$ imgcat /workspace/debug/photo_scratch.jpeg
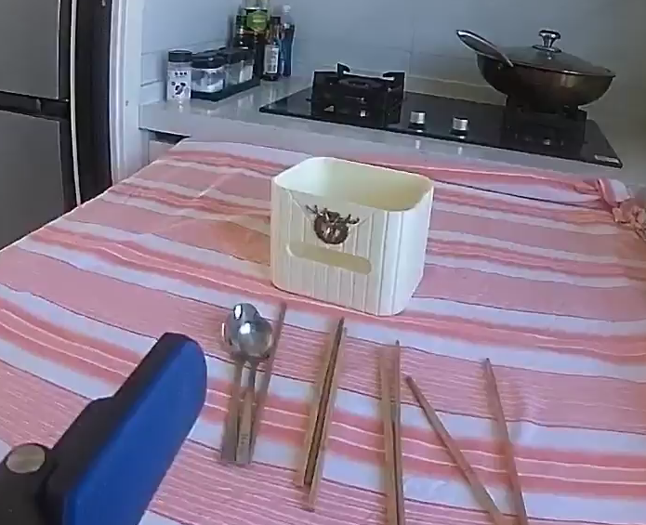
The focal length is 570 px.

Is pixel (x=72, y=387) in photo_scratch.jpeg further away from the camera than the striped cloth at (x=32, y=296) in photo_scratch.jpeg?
No
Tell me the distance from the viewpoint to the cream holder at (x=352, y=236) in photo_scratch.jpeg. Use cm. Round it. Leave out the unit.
59
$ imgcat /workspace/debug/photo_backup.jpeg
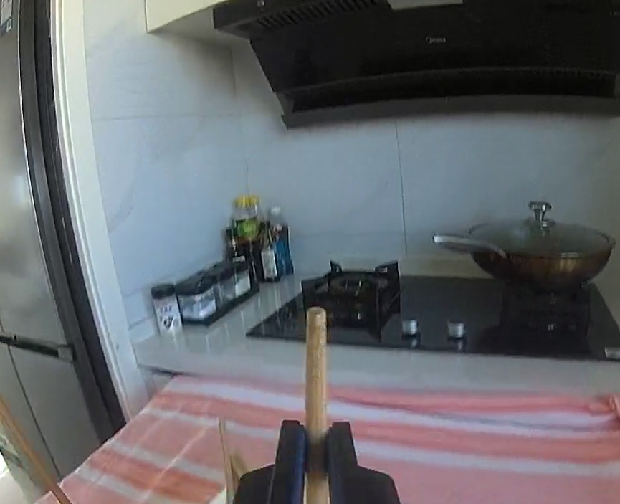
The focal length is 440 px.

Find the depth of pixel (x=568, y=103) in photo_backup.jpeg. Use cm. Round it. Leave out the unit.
87
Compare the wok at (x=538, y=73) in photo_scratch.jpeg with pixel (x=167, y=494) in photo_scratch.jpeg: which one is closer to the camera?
pixel (x=167, y=494) in photo_scratch.jpeg
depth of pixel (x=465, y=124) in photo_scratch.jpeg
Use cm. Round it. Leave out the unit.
110
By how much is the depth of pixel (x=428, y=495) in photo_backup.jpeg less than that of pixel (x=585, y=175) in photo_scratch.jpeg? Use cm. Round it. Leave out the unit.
47
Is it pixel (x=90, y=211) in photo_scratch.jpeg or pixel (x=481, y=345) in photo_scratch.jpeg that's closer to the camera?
pixel (x=481, y=345) in photo_scratch.jpeg
